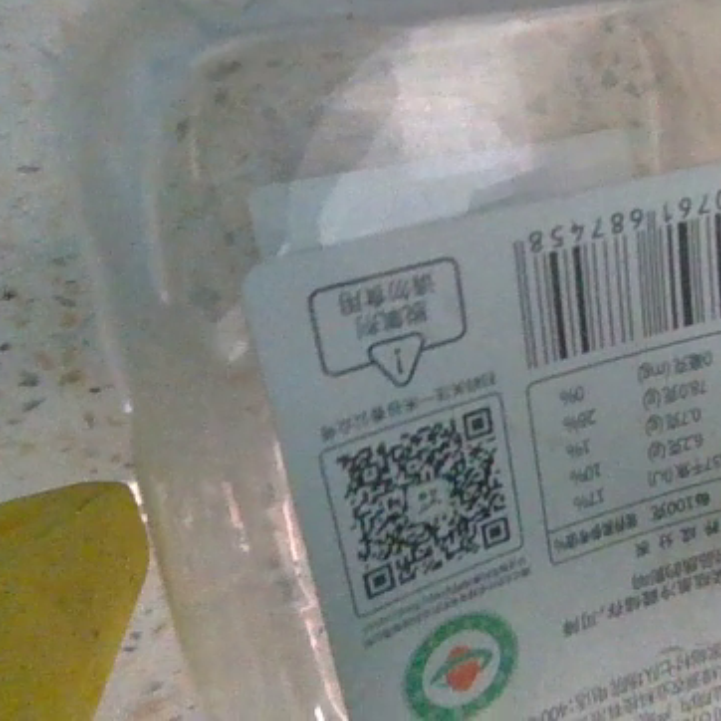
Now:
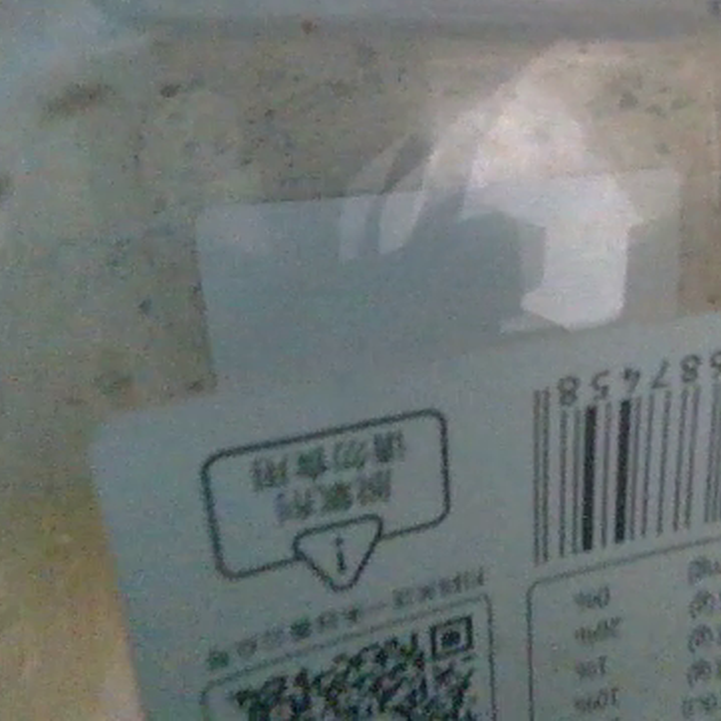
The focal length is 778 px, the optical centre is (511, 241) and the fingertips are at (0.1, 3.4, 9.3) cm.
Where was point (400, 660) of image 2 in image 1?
[445, 439]
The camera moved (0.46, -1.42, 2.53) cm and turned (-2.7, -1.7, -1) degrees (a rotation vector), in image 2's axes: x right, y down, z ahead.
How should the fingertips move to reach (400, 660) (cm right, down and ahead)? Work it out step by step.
Same point in image 1: (445, 439)
Lens distortion: small
With the camera's turn undone = (445, 439) rotated by (2.7, 1.7, 1) degrees = (466, 399)
Shift in y = 399 - 660 = -261 px
Pixels from centre = 399 - 241 = 158 px
Depth = (focal length · move down - pixels from centre · move ahead) / shift = (778 · (-1.42) - 158 · 2.53) / (-261) = (-1104.76 - 399.74) / (-261) = -1504.5 / (-261) = 5.8 cm
Right of the camera = (x - centre x) · depth / focal length = (400 - 511) · 5.8 / 778 = -0.8 cm
Down from the camera = (y - centre y) · depth / focal length = (660 - 241) · 5.8 / 778 = 3.1 cm
From the fingertips = (right, down, depth) - fingertips = (-0.8, 3.1, 5.8) - (0.1, 3.4, 9.3) = (-0.9, -0.3, -3.5) cm
Between the fingers? no
